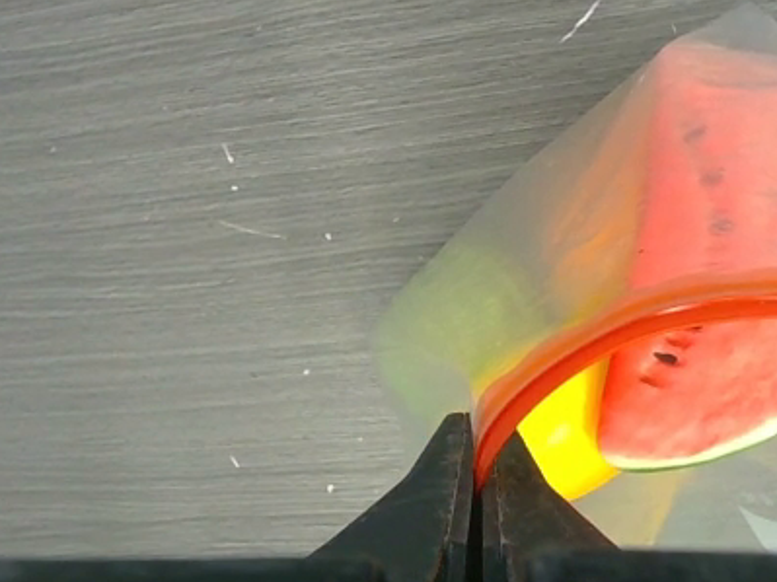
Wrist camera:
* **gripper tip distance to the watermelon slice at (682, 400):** 105 mm
